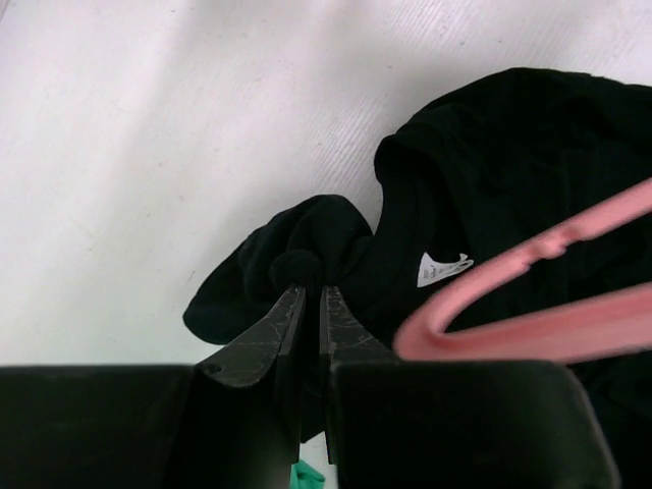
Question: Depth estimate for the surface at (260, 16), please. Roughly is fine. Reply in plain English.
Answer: Relative to the camera, the surface at (260, 16) sits at a depth of 32 cm.

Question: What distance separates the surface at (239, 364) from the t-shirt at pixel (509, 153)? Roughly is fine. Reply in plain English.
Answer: The vector from the surface at (239, 364) to the t-shirt at pixel (509, 153) has a length of 25 cm.

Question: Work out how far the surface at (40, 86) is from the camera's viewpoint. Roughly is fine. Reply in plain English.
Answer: The depth of the surface at (40, 86) is 35 cm.

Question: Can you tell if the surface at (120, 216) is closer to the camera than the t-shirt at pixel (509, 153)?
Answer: no

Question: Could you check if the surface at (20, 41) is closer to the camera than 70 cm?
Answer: yes

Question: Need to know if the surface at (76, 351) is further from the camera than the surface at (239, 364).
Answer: yes

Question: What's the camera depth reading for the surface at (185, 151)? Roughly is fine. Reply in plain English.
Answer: The camera is separated from the surface at (185, 151) by 34 cm.

